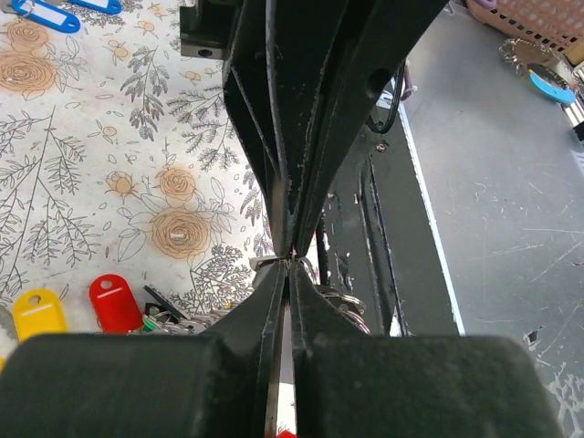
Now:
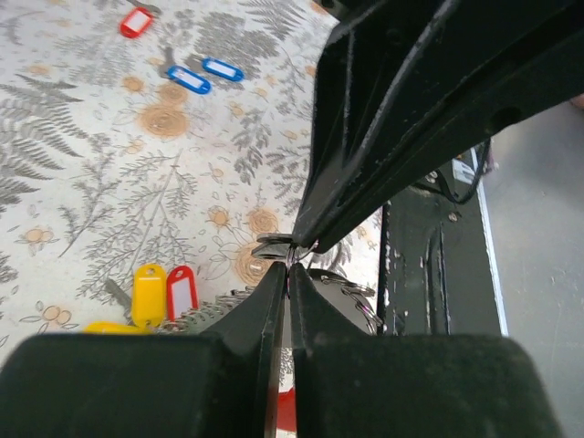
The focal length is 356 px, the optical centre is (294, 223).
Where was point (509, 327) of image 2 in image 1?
[445, 248]
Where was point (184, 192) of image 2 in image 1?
[69, 160]
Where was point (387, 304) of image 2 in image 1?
[327, 248]
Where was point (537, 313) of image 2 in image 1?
[466, 229]
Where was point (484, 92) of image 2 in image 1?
moved
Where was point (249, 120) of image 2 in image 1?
[138, 62]
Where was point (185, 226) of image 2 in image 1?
[79, 202]
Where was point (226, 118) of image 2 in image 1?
[108, 61]
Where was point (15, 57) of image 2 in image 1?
out of view
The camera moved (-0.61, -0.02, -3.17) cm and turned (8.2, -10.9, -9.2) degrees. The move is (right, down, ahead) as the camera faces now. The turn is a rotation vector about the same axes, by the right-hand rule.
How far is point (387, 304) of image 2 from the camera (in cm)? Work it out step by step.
Same point in image 1: (327, 248)
Lens distortion: small
With the camera's turn undone = (327, 248) rotated by (-8.2, 10.9, 9.2) degrees = (390, 313)
Disparity in y = 313 − 304 = 9 px, too small to triangulate
Depth by eye ≈ 30.8 cm
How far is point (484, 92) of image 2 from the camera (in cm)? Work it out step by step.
Same point in image 1: it moved, so can't triangulate
Depth by eye ≈ 9.2 cm
